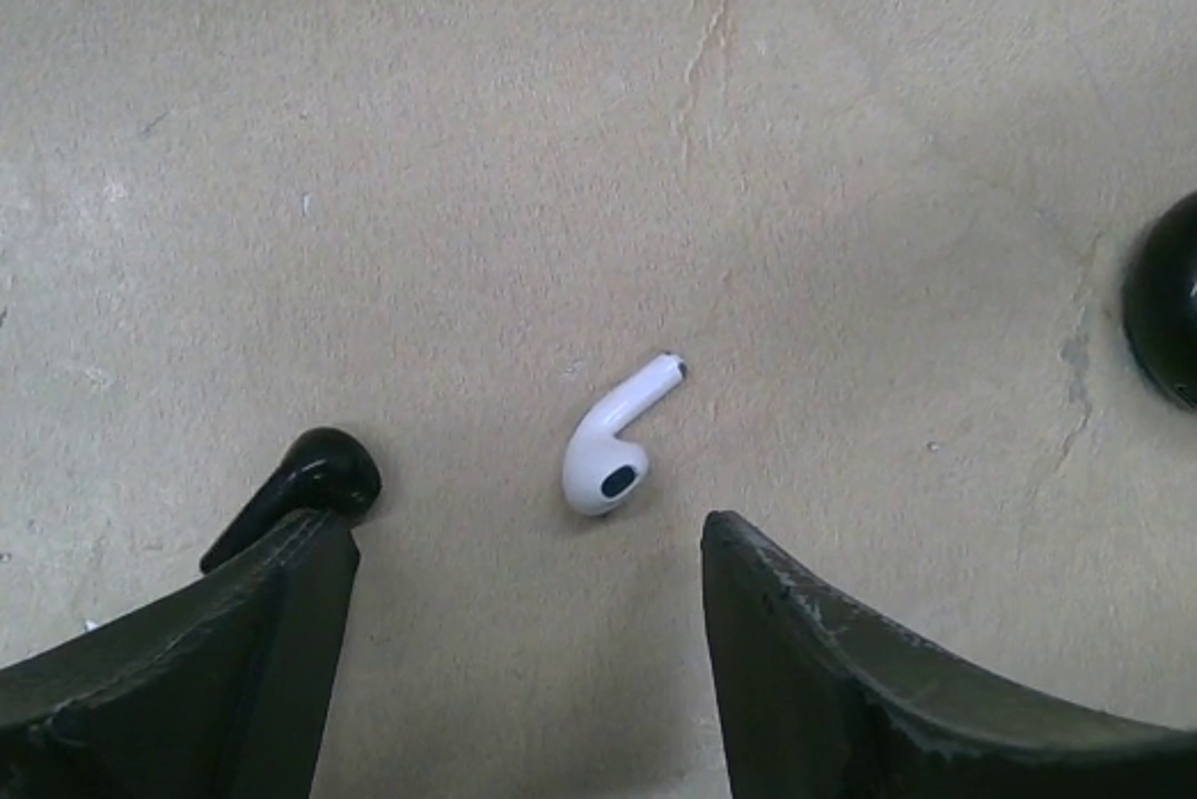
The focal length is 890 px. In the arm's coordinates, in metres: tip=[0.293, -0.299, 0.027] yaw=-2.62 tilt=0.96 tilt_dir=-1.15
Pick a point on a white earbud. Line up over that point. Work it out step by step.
White earbud: pixel (605, 468)
Spot straight below the gripper: (513, 530)
Offset right in the image ≈ 0.014 m
Offset up in the image ≈ 0.010 m
Image right, in the arm's axes = (cos(yaw), sin(yaw)) = (cos(-2.62), sin(-2.62)) = (-0.867, -0.498)
Image up, in the arm's axes = (-sin(yaw), cos(yaw)) = (0.498, -0.867)
Move = offset right * image right + offset up * image up = 0.014 * (-0.867, -0.498) + 0.010 * (0.498, -0.867) = (-0.007, -0.016) m
Goal = tip + move = (0.293, -0.299) + (-0.007, -0.016) = (0.286, -0.315) m
Length of the move = sqrt((-0.007)^2 + (-0.016)^2) = 0.017 m
Already lined up (within 0.02 m)? 0.017 < 0.02, so yes
